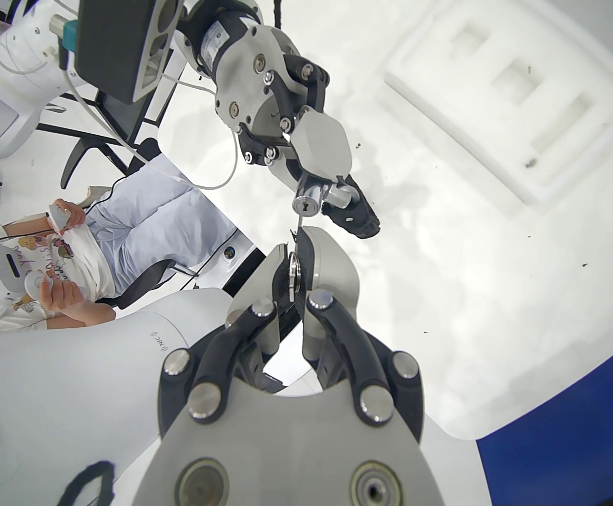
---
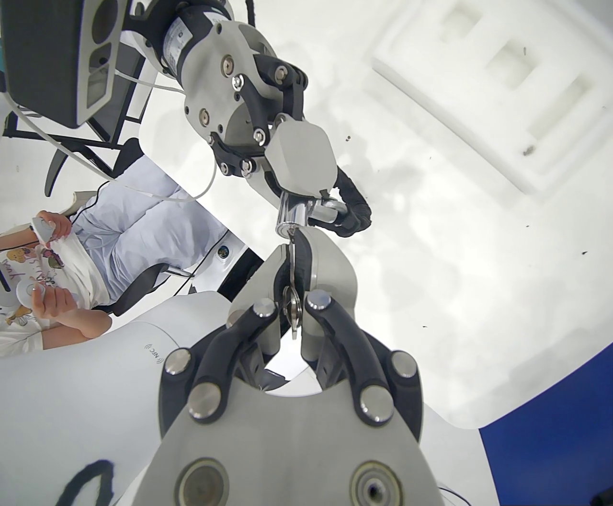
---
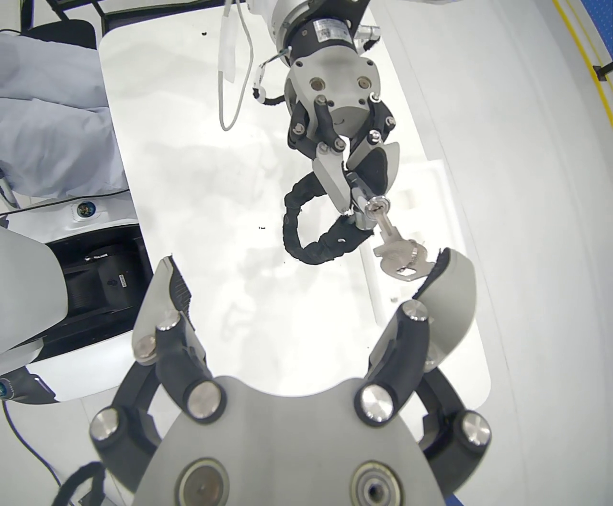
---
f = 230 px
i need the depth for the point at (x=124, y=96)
From where the picture was taken, the point at (x=124, y=96) is about 40.9cm away.
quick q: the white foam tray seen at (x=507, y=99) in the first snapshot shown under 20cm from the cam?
Nope
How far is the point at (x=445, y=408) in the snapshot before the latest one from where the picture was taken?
The camera sees the point at (x=445, y=408) in the snapshot before the latest one at a depth of 41.5cm.
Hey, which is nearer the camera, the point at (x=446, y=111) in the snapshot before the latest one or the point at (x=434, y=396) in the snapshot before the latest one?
Between the point at (x=446, y=111) in the snapshot before the latest one and the point at (x=434, y=396) in the snapshot before the latest one, the one more in the foreground is the point at (x=446, y=111) in the snapshot before the latest one.
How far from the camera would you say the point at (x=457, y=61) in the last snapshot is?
Seen from the camera, the point at (x=457, y=61) in the last snapshot lies at a depth of 125.0cm.
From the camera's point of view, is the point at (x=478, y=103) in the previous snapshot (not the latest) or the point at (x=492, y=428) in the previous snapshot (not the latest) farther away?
Ranking the point at (x=492, y=428) in the previous snapshot (not the latest) and the point at (x=478, y=103) in the previous snapshot (not the latest) by depth, the farther comes out as the point at (x=492, y=428) in the previous snapshot (not the latest).
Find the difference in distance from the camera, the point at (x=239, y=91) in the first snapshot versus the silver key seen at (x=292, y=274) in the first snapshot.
Relative to the silver key seen at (x=292, y=274) in the first snapshot, the point at (x=239, y=91) in the first snapshot is further back by 5.8cm.
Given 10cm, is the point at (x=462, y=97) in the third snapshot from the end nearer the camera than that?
Nope
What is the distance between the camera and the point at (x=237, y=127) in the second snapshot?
The photo places the point at (x=237, y=127) in the second snapshot at a depth of 15.8cm.
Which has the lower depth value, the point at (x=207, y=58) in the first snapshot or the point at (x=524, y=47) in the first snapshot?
Of the point at (x=207, y=58) in the first snapshot and the point at (x=524, y=47) in the first snapshot, the camera is closer to the point at (x=207, y=58) in the first snapshot.
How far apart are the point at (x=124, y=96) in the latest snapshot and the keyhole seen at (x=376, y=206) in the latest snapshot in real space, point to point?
A straight line from the point at (x=124, y=96) in the latest snapshot to the keyhole seen at (x=376, y=206) in the latest snapshot would be 52.8cm long.
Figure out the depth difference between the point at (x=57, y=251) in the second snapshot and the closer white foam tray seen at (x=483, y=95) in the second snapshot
Measured from the camera, the point at (x=57, y=251) in the second snapshot sits behind the white foam tray seen at (x=483, y=95) in the second snapshot by 36.6cm.
